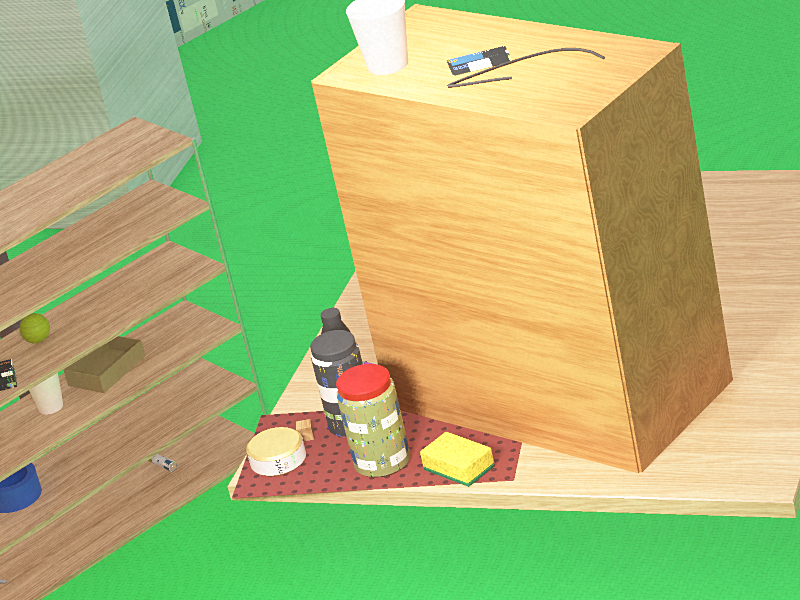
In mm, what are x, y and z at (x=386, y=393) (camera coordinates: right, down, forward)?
(-19, 134, 3868)

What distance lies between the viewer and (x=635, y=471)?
3.81 meters

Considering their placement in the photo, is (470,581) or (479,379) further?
(470,581)

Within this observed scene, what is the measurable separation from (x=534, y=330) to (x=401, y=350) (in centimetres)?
28.0

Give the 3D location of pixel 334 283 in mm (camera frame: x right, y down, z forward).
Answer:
(-143, -36, 5884)

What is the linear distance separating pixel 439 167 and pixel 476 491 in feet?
1.56

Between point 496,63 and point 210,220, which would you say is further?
point 210,220

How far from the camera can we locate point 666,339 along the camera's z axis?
3.80m

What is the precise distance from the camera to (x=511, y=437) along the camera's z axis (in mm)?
3942

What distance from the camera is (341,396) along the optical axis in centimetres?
387.3

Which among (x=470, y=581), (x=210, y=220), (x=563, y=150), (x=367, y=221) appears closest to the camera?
(x=563, y=150)

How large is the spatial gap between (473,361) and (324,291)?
197.9cm

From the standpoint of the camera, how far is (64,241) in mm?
5071

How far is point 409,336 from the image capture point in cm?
396.5

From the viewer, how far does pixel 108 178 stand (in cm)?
494.8

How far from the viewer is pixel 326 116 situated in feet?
12.54

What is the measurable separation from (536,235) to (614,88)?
0.760ft
